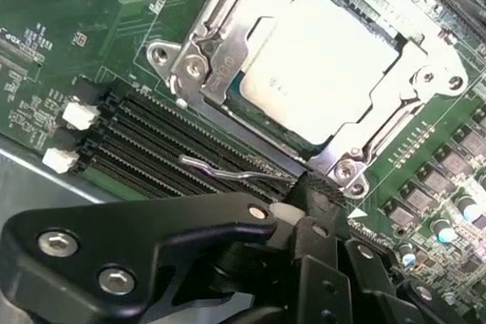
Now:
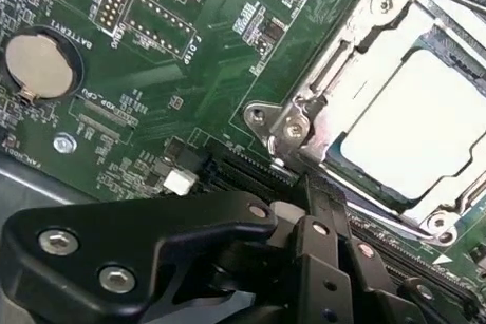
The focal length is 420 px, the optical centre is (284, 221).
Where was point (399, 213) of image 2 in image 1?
[306, 161]
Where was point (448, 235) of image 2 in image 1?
[360, 188]
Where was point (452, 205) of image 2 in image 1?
[359, 154]
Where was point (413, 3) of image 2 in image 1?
out of view
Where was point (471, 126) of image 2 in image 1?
[367, 70]
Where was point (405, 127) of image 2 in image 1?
[301, 68]
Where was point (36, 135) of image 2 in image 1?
out of view
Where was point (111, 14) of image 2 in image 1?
out of view
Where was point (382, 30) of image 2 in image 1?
out of view
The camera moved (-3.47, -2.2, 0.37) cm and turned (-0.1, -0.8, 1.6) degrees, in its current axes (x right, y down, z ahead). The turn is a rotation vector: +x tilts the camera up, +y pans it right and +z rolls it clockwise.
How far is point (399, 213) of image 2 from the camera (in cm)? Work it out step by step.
Same point in image 1: (306, 161)
Lens distortion: small
Corrected for the turn = (306, 161) rotated by (0.1, 0.8, -1.6) degrees = (310, 160)
Parallax in x = 310 - 399 = -89 px
Pixels from centre = 310 - 284 = 26 px
Depth = (focal length · move right - pixels from centre · move ahead) / parallax = (420 · (-3.47) - 26 · 0.37) / (-89) = (-1457.4 - 9.62) / (-89) = -1467.02 / (-89) = 16.5 cm
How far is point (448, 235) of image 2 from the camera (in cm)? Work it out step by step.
Same point in image 1: (360, 188)
Lens distortion: small
Corrected for the turn = (360, 188) rotated by (0.1, 0.8, -1.6) degrees = (365, 185)
Parallax in x = 365 - 448 = -83 px
Pixels from centre = 365 - 284 = 81 px
Depth = (focal length · move right - pixels from centre · move ahead) / parallax = (420 · (-3.47) - 81 · 0.37) / (-83) = (-1457.4 - 29.97) / (-83) = -1487.37 / (-83) = 17.9 cm
